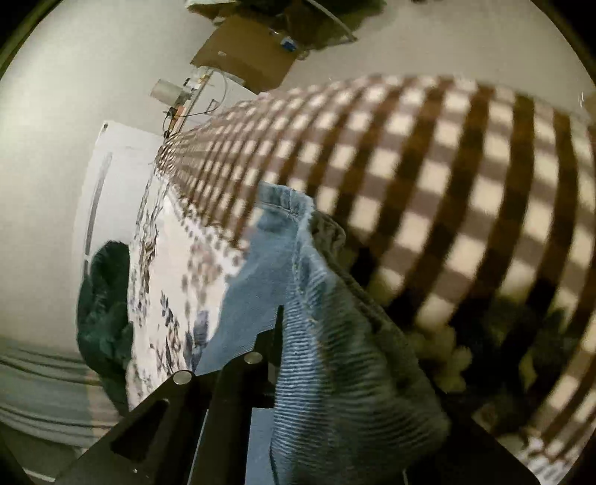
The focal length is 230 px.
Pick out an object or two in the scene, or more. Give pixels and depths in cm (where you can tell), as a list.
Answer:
- hem (286,202)
- dark green garment (104,306): 100.9 cm
- brown checked blanket (447,167): 8.9 cm

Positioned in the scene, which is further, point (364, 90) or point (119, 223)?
point (119, 223)

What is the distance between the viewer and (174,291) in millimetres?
317

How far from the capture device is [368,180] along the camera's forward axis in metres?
0.121

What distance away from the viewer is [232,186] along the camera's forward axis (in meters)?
0.234

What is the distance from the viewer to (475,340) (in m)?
0.069

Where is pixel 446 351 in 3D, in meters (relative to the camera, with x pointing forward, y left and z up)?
(0.077, -0.066, -0.043)

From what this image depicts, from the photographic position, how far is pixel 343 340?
2.74 inches

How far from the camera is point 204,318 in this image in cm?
22.5

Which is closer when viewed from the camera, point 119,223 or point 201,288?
point 201,288

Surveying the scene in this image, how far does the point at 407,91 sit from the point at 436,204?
0.085 metres

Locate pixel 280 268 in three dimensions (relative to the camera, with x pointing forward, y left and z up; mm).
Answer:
(145, 10, -10)

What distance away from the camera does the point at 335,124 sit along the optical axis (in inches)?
5.75

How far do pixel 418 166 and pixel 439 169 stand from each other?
12mm

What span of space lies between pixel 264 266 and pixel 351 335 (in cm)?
9.5

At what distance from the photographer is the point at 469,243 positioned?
7.9 cm

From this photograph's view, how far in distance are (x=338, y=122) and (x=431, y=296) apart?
0.430ft

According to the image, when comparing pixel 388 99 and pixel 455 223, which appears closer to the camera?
pixel 455 223
